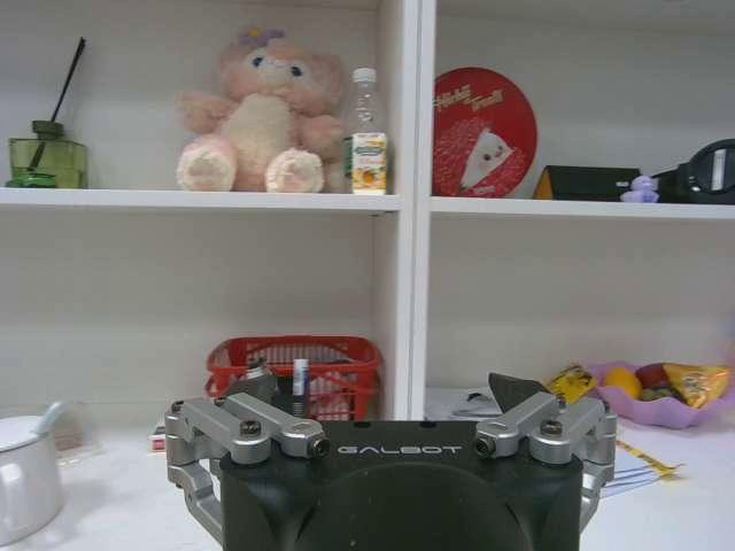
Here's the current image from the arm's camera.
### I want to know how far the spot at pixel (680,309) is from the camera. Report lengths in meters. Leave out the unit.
0.865

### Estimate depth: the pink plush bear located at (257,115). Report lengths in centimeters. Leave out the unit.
63.6

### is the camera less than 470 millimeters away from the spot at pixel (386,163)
no

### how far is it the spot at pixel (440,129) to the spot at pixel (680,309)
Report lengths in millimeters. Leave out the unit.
598

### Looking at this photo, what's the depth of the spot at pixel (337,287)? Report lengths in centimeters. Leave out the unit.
79.1

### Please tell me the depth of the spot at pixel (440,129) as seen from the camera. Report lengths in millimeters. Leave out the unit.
704

